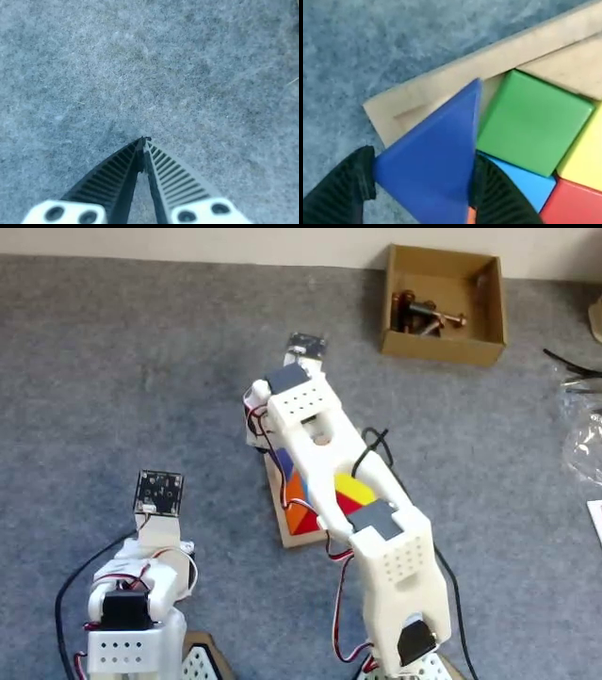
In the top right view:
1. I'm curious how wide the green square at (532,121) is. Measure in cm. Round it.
4 centimetres.
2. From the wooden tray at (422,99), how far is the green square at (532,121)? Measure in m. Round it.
0.04 metres.
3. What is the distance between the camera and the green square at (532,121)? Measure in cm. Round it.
13 centimetres.
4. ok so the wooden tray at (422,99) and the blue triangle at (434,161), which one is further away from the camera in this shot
The wooden tray.
